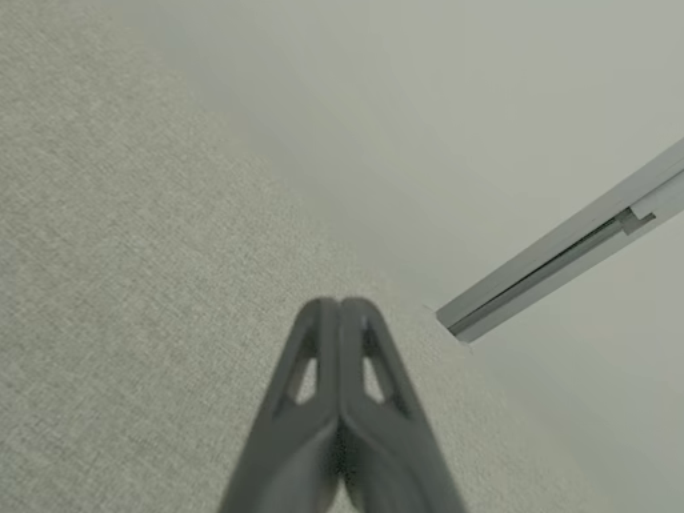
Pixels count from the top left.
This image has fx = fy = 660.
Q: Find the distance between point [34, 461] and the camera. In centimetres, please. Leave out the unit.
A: 18.4
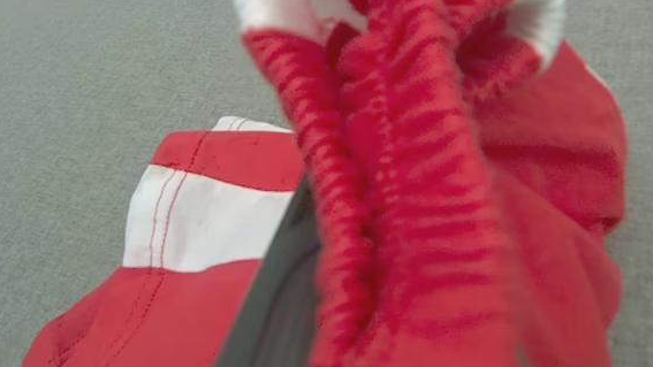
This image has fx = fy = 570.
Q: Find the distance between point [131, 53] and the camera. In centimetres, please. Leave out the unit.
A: 36.8
